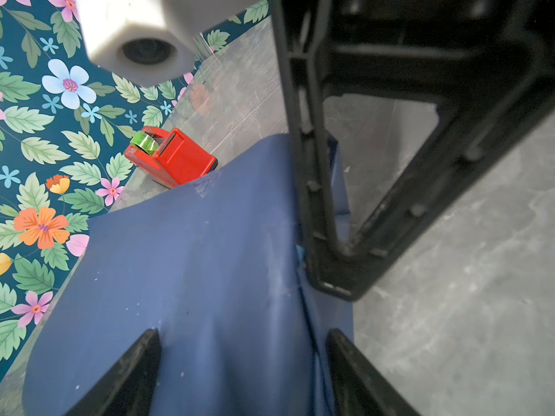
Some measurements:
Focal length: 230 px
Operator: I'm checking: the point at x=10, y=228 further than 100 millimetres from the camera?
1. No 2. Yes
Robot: 2. Yes
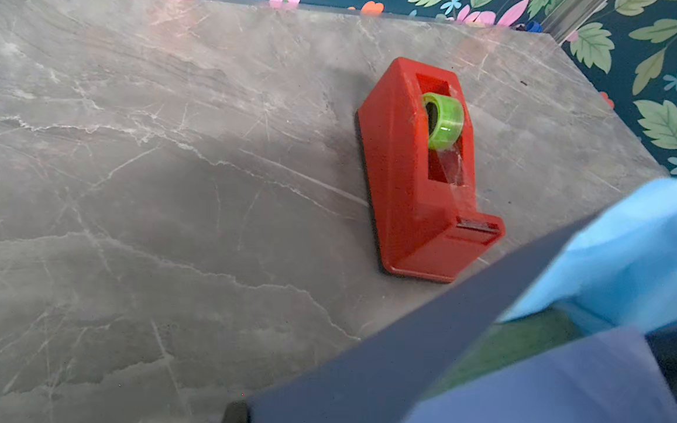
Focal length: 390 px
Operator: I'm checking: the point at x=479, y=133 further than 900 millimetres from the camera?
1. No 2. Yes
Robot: 1. No
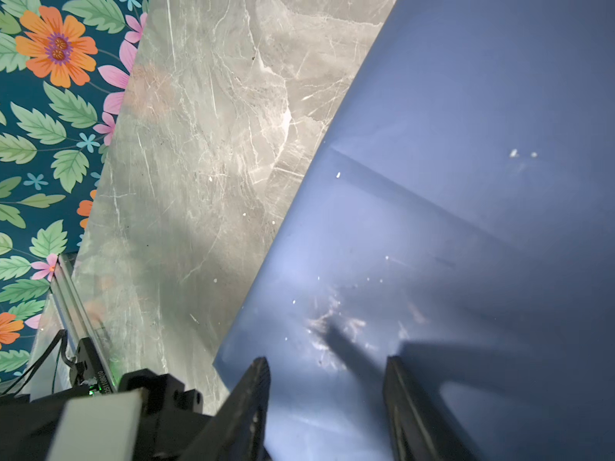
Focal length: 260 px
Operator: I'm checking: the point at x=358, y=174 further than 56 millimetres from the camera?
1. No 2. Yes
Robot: 2. Yes
